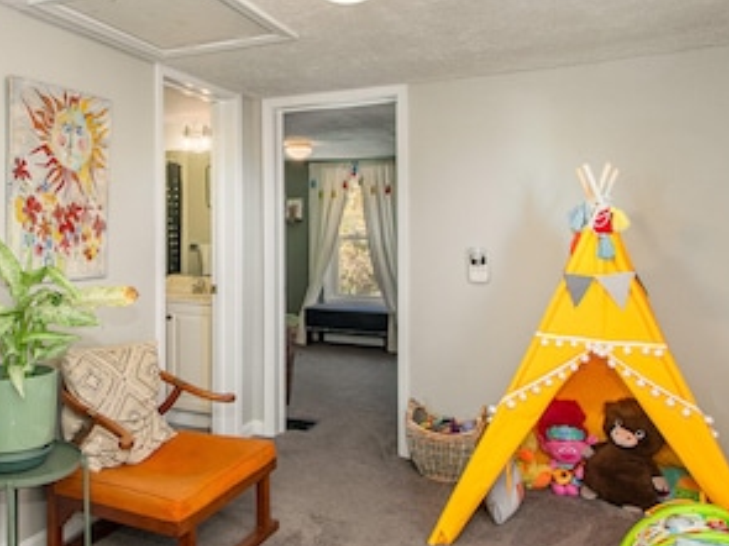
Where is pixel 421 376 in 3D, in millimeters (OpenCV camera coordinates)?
(291, 580, 4202)

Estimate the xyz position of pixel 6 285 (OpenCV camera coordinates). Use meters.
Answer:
(-1.23, 0.05, 2.22)

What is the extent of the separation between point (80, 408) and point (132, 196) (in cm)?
109

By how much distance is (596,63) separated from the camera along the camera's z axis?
3.74 m

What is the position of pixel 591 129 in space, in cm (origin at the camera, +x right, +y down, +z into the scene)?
(114, -76, 379)

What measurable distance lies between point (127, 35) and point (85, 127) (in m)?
0.44

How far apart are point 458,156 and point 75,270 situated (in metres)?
2.23

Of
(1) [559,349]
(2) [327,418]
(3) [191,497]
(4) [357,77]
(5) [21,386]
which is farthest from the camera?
(2) [327,418]

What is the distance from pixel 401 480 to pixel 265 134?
219 centimetres

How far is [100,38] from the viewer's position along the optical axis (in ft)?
9.26

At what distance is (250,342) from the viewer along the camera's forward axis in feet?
14.3

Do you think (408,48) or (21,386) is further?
(408,48)

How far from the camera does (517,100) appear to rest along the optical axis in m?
3.89

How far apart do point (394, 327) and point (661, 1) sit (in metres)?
4.71

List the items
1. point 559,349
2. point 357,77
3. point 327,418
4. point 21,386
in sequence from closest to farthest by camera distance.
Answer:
1. point 21,386
2. point 559,349
3. point 357,77
4. point 327,418

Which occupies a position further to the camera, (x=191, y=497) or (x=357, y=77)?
(x=357, y=77)

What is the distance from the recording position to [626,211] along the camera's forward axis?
3774mm

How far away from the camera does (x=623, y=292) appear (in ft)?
10.0

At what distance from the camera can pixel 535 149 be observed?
12.8 ft

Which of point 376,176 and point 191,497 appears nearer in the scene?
point 191,497

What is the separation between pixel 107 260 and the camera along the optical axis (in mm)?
2994

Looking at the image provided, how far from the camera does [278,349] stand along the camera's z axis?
4.49 metres

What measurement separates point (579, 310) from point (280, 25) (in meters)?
1.70
